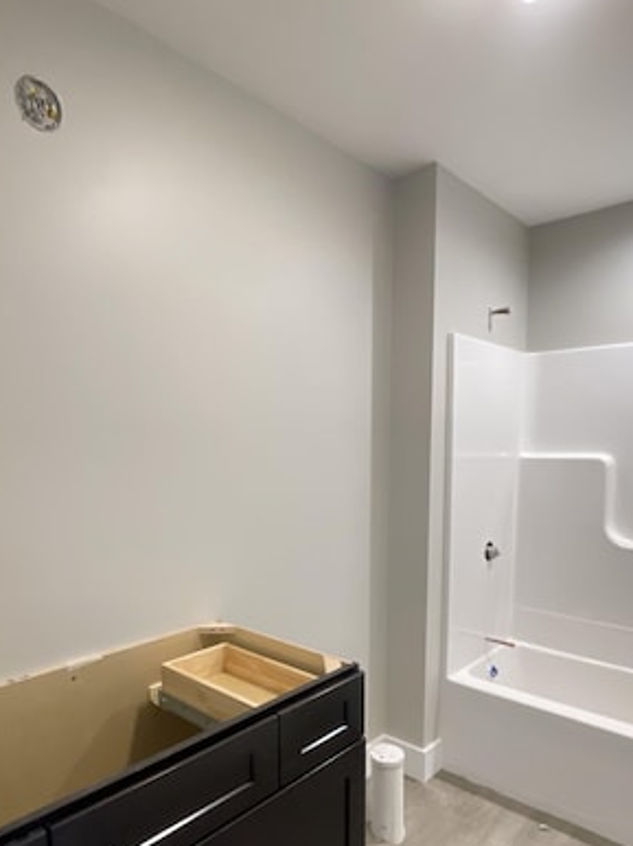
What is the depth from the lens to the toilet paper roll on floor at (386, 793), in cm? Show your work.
Edges: (385, 742), (387, 844)
Actual size across the line of sight ≈ 37.8 cm
Size in the image = √((387 - 385)² + (844 - 742)²) = 102 px
Focal length ≈ 580 px
Distance = focal length · actual size / size in the image = 580 · 37.8 / 102 = 214.9 cm
